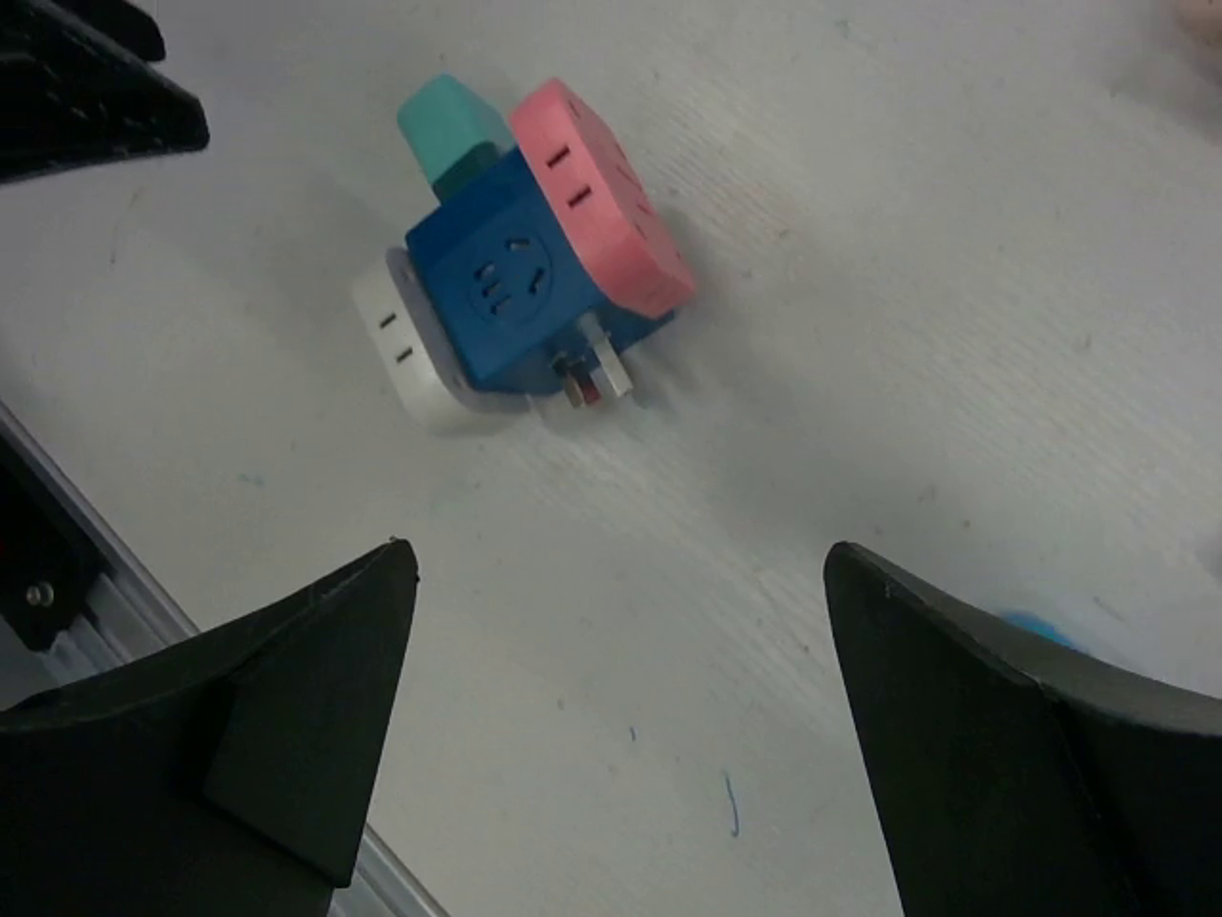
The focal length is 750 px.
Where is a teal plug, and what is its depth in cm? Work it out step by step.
Pixel: (455, 134)
Opposite edges: (415, 157), (487, 103)
Size in the image = √((487 - 415)² + (157 - 103)²) = 90 px
True size ≈ 3.2 cm
Distance = focal length · true size / size in the image = 750 · 3.2 / 90 = 26.7 cm
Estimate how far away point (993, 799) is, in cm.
8.1
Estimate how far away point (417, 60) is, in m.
0.308
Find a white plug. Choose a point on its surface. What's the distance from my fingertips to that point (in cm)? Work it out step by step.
Where the fingertips would meet: pixel (619, 561), depth ≈ 14.9 cm
White plug: pixel (405, 329), depth ≈ 23.2 cm
Forward = object depth - fingertip depth = 23.2 - 14.9 = 8.3 cm
Right of the fingertips ≈ -6.7 cm
Down from the fingertips ≈ -6.2 cm
Total distance = √(forward² + right² + down²) = √(8.3² + (-6.7)² + (-6.2)²) = 12.3 cm
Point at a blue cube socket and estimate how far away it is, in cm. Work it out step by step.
Pixel: (499, 268)
Opposite edges: (456, 193), (584, 367)
Size in the image = √((584 - 456)² + (367 - 193)²) = 216 px
True size ≈ 6.9 cm
Distance = focal length · true size / size in the image = 750 · 6.9 / 216 = 24.0 cm
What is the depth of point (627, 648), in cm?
28.8
